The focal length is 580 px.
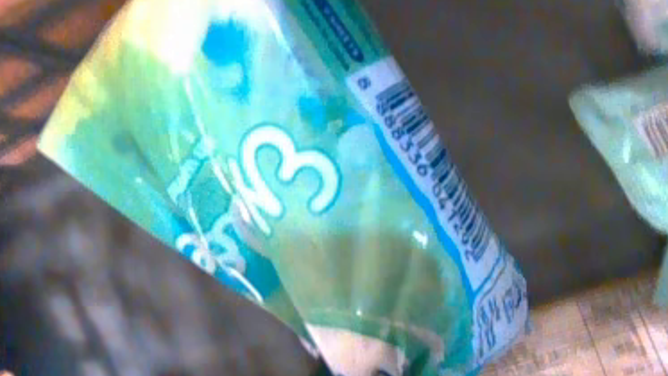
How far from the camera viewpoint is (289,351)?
0.225 meters

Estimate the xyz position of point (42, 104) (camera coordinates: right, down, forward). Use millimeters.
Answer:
(-91, -26, 189)

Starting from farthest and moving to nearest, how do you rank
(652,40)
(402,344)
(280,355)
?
(280,355)
(652,40)
(402,344)

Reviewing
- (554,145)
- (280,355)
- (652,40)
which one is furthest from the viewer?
(280,355)

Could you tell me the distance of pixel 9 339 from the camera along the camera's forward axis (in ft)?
0.797

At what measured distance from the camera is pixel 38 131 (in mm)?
206

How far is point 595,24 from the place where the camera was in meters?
0.189

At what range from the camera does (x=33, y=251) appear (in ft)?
0.807

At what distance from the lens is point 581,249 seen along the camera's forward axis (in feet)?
0.645

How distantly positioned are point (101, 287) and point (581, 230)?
18.7 cm

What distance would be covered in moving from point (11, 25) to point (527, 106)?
155 mm

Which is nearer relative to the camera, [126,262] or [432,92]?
[432,92]

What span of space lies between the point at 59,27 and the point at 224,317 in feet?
0.406

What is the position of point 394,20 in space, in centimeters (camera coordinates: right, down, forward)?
(2.2, -5.9, 20.3)

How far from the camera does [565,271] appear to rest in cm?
19.8

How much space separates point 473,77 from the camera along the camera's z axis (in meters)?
0.200

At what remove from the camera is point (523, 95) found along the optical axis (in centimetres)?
19.7

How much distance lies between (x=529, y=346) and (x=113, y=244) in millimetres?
163

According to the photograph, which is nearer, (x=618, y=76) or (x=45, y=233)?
(x=618, y=76)

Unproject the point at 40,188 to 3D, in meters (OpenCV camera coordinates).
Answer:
(-0.116, 0.000, 0.240)

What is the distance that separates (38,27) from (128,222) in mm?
103

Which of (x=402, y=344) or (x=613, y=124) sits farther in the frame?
(x=613, y=124)
